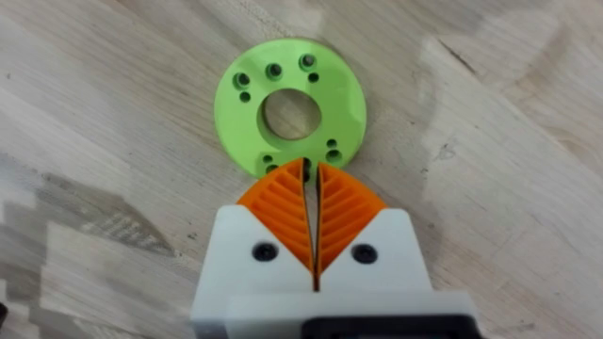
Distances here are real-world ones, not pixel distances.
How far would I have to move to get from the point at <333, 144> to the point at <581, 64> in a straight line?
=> ~0.153 meters
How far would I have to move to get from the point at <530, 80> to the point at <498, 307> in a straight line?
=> ~0.185 meters
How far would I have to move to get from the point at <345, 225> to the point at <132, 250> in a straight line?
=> ~0.189 meters
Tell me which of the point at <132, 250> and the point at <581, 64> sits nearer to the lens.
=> Looks like the point at <581, 64>.
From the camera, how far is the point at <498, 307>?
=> The point at <498, 307> sits about 0.281 meters away.
